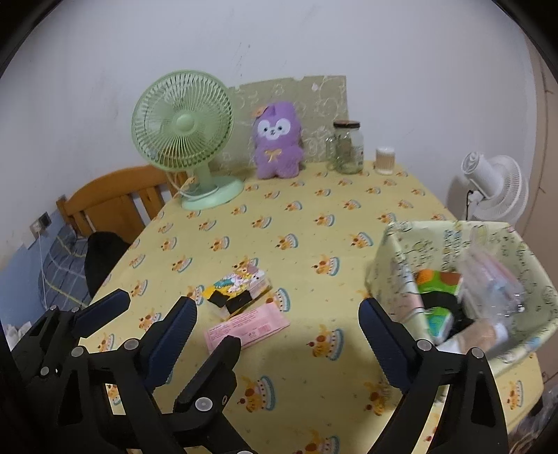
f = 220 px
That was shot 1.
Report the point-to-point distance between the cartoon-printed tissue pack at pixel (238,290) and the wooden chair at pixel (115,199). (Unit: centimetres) 84.3 cm
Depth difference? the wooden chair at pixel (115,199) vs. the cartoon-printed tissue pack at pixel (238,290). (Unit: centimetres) 48.5 cm
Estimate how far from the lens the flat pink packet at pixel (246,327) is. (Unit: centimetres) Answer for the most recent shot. 21.9 cm
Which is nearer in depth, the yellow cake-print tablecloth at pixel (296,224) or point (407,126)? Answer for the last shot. The yellow cake-print tablecloth at pixel (296,224)
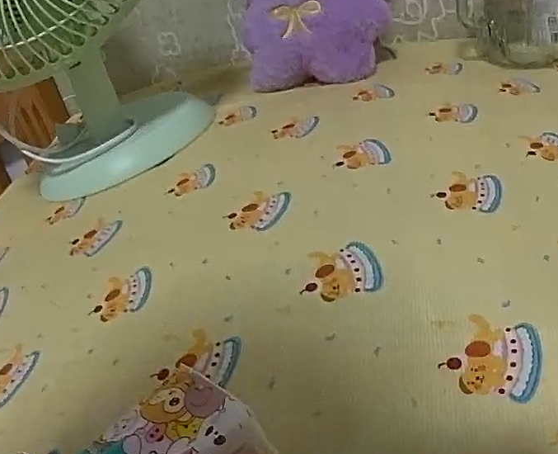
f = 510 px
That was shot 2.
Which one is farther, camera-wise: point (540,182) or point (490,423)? Point (540,182)
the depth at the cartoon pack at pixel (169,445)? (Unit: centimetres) 13.7 cm
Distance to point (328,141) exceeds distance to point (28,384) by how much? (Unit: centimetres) 12.2 cm
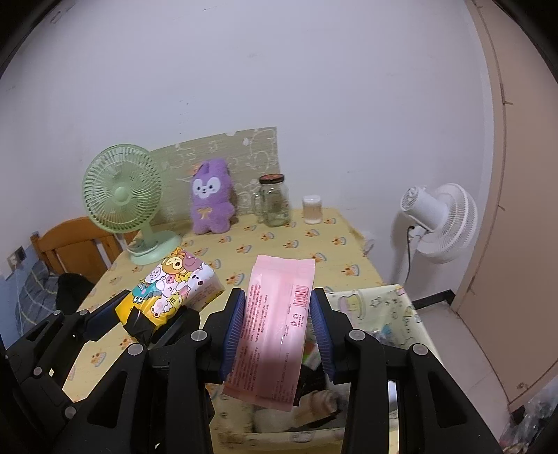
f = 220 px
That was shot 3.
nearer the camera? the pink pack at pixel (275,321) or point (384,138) The pink pack at pixel (275,321)
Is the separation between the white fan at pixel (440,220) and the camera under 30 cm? No
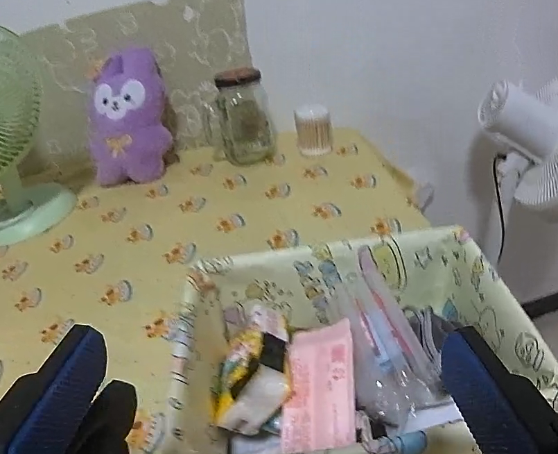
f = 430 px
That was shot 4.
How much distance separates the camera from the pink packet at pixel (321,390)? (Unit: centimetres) 22.0 cm
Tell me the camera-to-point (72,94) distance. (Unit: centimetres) 67.2 cm
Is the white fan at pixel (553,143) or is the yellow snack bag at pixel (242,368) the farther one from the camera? The white fan
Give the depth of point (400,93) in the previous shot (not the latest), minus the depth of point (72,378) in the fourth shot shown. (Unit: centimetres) 43.4 cm
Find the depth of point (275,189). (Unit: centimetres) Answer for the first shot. 51.3 cm
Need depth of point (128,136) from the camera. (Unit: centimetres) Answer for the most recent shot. 61.9 cm
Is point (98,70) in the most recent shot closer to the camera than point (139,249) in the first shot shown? No
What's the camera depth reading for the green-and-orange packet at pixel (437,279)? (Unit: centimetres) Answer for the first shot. 16.8 cm
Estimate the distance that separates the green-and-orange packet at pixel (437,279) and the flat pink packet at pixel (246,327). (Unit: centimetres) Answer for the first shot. 20.8 cm
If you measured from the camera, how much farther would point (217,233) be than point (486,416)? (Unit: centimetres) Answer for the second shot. 13.6 cm
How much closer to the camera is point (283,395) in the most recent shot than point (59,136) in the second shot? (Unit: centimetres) 23.6 cm
